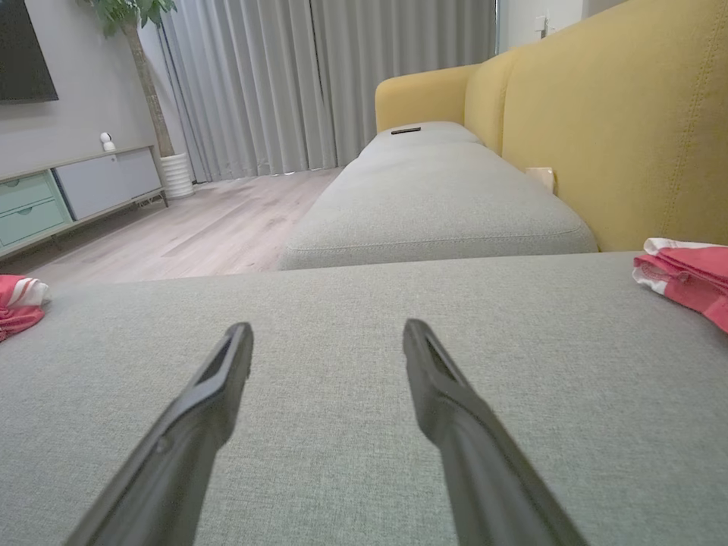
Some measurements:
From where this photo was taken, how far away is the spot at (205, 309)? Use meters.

I'd estimate 0.388 meters.

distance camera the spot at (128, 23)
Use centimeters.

Maybe 291.6 centimeters.

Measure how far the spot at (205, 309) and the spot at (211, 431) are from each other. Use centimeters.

Best guess: 34.5 centimeters.

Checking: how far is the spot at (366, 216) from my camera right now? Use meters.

0.736 meters or so.

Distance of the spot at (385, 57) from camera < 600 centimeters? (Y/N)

Y

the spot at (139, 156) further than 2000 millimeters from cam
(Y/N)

Y

